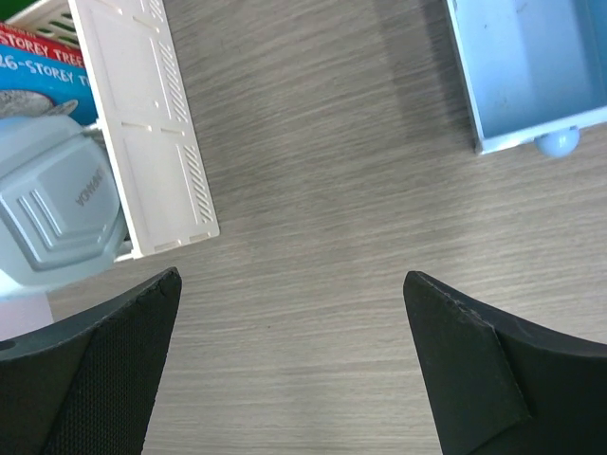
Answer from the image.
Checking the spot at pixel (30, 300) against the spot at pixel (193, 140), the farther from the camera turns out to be the spot at pixel (30, 300).
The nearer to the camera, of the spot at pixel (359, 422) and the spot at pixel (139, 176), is the spot at pixel (139, 176).
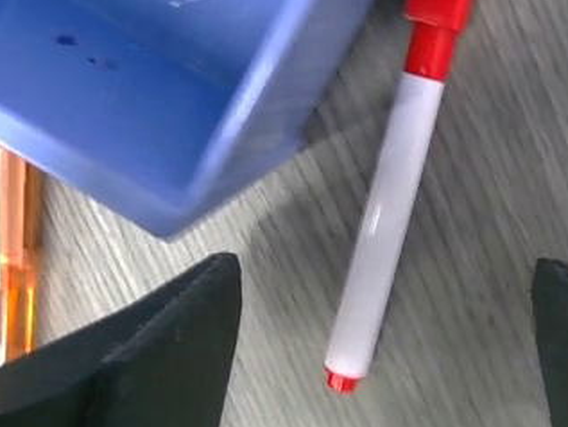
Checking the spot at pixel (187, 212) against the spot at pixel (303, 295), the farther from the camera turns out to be the spot at pixel (303, 295).
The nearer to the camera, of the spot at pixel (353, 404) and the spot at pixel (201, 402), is the spot at pixel (201, 402).
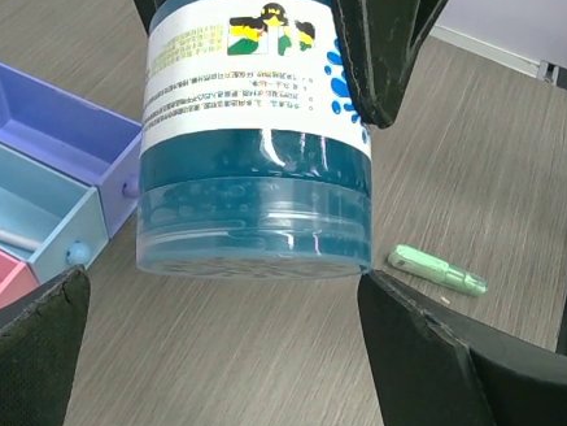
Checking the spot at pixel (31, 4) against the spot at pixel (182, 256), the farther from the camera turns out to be the spot at pixel (31, 4).
